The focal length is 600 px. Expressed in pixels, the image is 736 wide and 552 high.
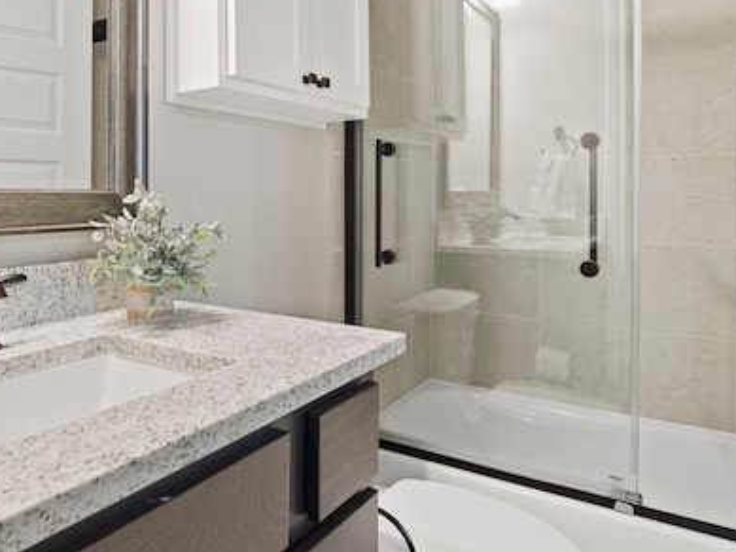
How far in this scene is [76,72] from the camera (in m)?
1.07

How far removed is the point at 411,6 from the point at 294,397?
5.83 feet

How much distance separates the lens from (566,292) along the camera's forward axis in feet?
6.83

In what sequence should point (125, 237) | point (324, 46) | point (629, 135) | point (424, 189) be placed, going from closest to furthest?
point (125, 237), point (324, 46), point (629, 135), point (424, 189)

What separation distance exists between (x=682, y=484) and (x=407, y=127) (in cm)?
152

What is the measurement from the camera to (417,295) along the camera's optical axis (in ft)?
7.61

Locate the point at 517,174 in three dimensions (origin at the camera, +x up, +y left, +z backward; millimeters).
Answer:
(358, -515, -2126)

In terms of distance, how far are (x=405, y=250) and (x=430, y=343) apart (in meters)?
0.39

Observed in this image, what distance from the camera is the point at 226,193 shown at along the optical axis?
56.3 inches

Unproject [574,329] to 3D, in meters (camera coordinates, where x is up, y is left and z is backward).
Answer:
(-0.17, -0.68, -2.08)

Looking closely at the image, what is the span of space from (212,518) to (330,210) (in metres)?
1.44

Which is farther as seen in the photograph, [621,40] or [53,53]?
[621,40]

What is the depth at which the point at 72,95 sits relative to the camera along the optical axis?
1069 mm

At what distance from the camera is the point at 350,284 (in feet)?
6.94

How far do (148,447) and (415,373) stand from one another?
72.7 inches

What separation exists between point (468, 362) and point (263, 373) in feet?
5.53

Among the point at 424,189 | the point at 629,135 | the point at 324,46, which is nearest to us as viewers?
the point at 324,46

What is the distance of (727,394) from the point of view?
7.31 ft

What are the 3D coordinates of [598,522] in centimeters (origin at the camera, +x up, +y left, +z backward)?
(-64, -59, -168)

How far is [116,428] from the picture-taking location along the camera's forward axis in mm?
560

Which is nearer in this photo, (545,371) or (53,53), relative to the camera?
(53,53)

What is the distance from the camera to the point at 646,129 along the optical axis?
2.25 meters
